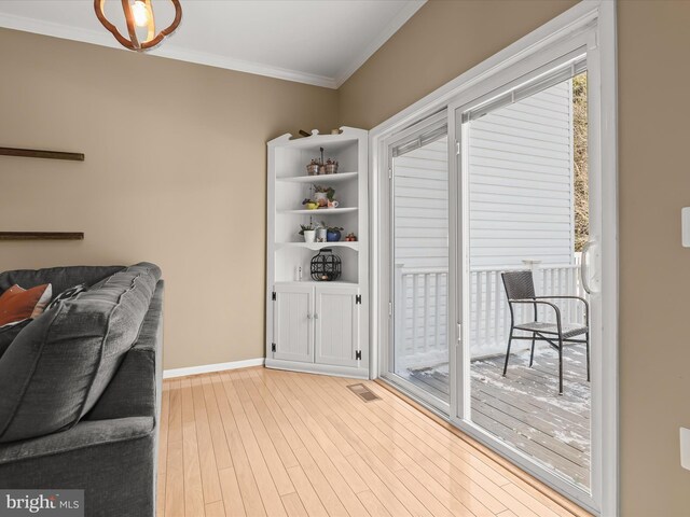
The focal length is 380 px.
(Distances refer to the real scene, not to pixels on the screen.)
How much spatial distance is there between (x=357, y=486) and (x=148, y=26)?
221 cm

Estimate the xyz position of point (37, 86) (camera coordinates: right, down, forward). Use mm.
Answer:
(-2341, -1308, 2893)

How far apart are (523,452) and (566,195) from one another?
1364mm

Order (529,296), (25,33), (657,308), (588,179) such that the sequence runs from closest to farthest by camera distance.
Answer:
(657,308) < (588,179) < (529,296) < (25,33)

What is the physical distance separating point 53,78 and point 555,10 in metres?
3.43

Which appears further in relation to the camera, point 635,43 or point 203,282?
point 203,282

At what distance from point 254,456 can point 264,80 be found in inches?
126

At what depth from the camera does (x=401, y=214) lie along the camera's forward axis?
3.07 metres

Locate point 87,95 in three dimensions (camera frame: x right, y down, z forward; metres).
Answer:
(-2.05, -1.30, 3.03)

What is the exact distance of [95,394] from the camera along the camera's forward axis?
3.30ft

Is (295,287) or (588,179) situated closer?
(588,179)

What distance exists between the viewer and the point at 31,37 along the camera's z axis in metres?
2.88

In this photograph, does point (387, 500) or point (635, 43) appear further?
point (387, 500)

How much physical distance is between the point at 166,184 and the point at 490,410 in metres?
3.06

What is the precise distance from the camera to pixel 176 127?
329 centimetres

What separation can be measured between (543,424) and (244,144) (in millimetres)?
3211

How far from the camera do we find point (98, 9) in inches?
58.6

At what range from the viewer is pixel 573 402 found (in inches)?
88.7

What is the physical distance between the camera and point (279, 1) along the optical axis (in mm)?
2658

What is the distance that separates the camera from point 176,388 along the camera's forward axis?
3021 mm

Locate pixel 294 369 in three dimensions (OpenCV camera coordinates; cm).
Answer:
(-45, 100, 342)

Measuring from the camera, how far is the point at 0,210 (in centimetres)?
278

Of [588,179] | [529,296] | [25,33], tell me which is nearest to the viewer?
[588,179]
